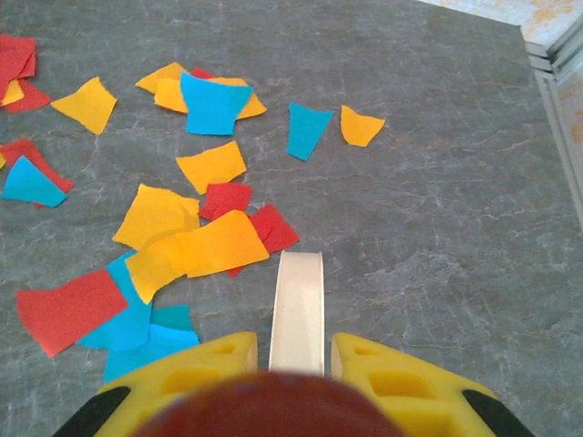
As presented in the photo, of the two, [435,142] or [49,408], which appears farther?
[435,142]

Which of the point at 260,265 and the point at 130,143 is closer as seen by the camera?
the point at 260,265

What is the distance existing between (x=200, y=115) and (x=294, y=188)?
0.386 ft

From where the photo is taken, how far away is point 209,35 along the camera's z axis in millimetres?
399

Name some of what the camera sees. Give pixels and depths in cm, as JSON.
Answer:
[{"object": "paper scraps", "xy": [197, 241], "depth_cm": 29.3}, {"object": "desk", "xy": [437, 181], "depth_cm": 37.0}]

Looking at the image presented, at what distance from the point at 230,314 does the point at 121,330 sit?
0.078 meters

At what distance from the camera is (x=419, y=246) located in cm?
33.3

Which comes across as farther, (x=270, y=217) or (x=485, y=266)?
(x=485, y=266)

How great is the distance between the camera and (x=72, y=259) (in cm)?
27.1

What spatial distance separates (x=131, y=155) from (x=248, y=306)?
17.1 centimetres

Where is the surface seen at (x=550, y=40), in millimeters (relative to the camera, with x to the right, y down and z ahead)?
(391, -268, 540)

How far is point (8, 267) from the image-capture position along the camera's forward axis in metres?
0.261

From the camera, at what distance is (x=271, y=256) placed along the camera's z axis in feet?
0.993

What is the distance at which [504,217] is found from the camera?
1.204 ft

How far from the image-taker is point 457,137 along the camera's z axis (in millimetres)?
403

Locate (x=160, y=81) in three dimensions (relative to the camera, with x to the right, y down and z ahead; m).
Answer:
(-0.130, -0.130, 0.343)

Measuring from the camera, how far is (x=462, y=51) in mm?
474
